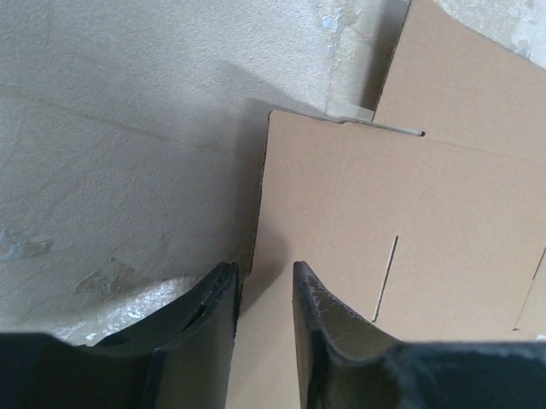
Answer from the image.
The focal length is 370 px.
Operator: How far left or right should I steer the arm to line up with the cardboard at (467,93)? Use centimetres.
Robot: Right: 11.2 cm
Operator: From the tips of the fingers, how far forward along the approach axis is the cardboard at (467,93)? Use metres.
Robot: 0.106 m
